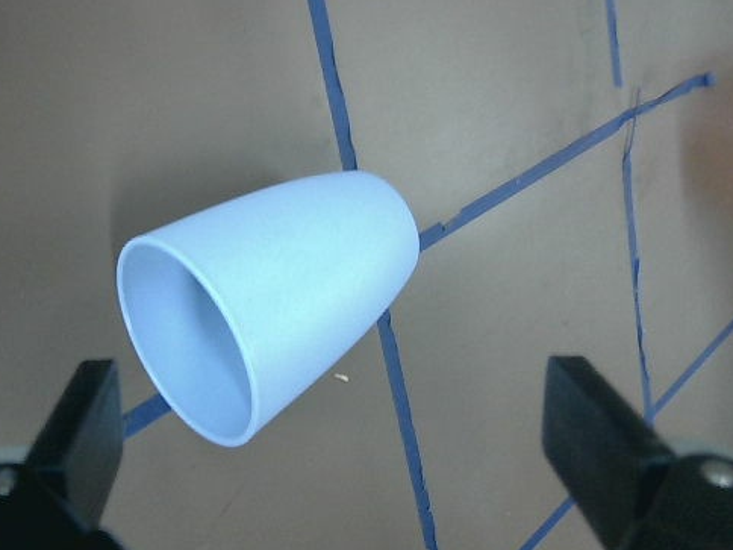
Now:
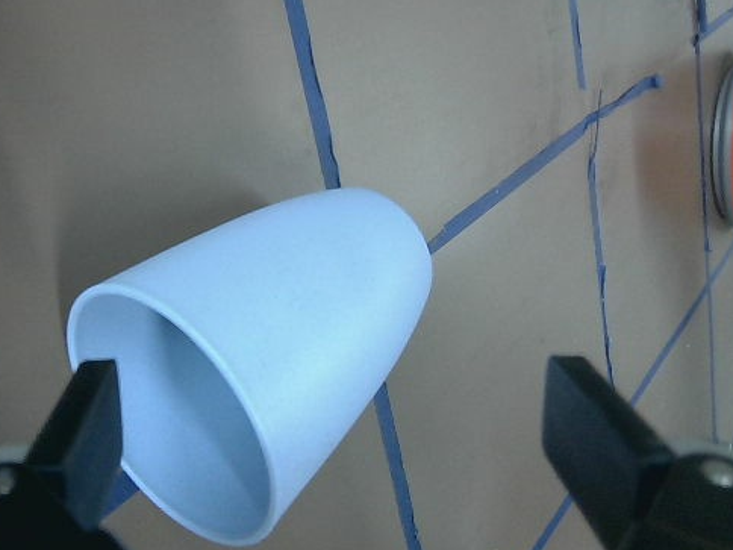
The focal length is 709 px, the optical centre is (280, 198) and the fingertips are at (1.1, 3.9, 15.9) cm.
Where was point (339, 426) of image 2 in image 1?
[318, 360]
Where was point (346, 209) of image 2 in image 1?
[343, 189]
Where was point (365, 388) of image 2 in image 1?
[343, 332]
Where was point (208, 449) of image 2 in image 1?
[219, 370]
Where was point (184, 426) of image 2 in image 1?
[201, 351]
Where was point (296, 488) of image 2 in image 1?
[280, 403]
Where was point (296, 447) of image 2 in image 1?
[277, 370]
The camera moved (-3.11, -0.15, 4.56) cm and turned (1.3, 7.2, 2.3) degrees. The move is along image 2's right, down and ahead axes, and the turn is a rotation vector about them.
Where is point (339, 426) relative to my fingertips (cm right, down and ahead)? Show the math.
In image 1: (318, 360)
Lens distortion: small
With the camera's turn undone = (318, 360) rotated by (-1.3, -7.2, -2.3) degrees = (236, 377)
Shift in x = 236 - 339 = -103 px
Pixels from centre = 236 - 280 = -44 px
Depth = (focal length * move right - pixels from centre * move ahead) / shift = (709 * (-3.11) - (-44) * 4.56) / (-103) = (-2204.99 - (-200.64)) / (-103) = -2004.35 / (-103) = 19.5 cm
Right of the camera = (x - centre x) * depth / focal length = (339 - 280) * 19.5 / 709 = 1.6 cm
Down from the camera = (y - centre y) * depth / focal length = (426 - 198) * 19.5 / 709 = 6.3 cm
From the fingertips = (right, down, depth) - fingertips = (1.6, 6.3, 19.5) - (1.1, 3.9, 15.9) = (0.5, 2.4, 3.6) cm
Between the fingers? no
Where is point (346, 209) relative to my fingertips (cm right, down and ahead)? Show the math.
In image 1: (343, 189)
Lens distortion: small
With the camera's turn undone = (343, 189) rotated by (-1.3, -7.2, -2.3) degrees = (254, 204)
Shift in x = 254 - 346 = -92 px
Pixels from centre = 254 - 280 = -26 px
Depth = (focal length * move right - pixels from centre * move ahead) / shift = (709 * (-3.11) - (-26) * 4.56) / (-92) = (-2204.99 - (-118.56)) / (-92) = -2086.43 / (-92) = 22.7 cm
Right of the camera = (x - centre x) * depth / focal length = (346 - 280) * 22.7 / 709 = 2.1 cm
Down from the camera = (y - centre y) * depth / focal length = (209 - 198) * 22.7 / 709 = 0.4 cm
From the fingertips = (right, down, depth) - fingertips = (2.1, 0.4, 22.7) - (1.1, 3.9, 15.9) = (1.0, -3.5, 6.8) cm
Between the fingers? no
